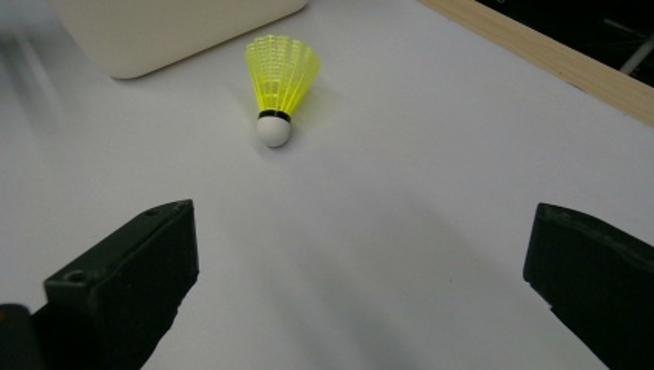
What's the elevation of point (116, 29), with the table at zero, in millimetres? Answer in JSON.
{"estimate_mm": 55}
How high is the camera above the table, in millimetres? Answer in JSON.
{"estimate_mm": 215}
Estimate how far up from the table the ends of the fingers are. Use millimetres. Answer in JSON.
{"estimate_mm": 117}
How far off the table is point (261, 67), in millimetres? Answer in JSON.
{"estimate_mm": 44}
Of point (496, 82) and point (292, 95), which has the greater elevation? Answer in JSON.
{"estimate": "point (292, 95)"}
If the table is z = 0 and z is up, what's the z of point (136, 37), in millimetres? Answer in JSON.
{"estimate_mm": 44}
